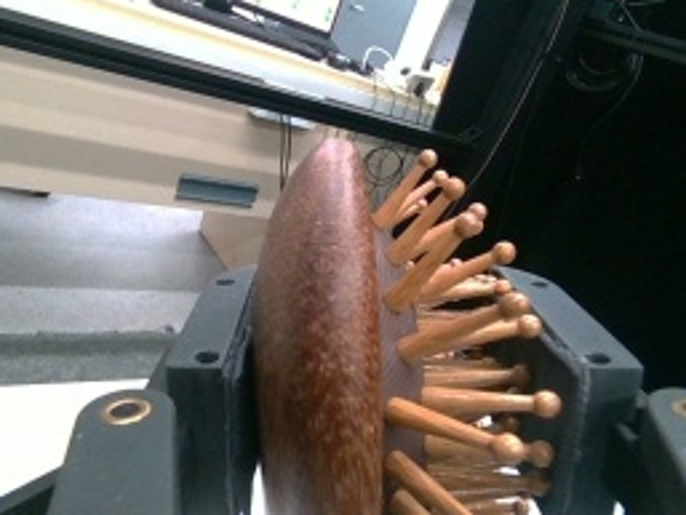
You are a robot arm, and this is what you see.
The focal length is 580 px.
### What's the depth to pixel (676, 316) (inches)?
Its depth is about 48.0 in.

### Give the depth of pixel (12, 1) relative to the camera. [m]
The depth is 0.970 m.

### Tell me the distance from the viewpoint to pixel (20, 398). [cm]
Pixel (20, 398) sits about 33.4 cm away.

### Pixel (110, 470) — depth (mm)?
Depth: 60 mm.

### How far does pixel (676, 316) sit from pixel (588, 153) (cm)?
roughly 42.2 cm

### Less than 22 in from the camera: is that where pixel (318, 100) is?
No

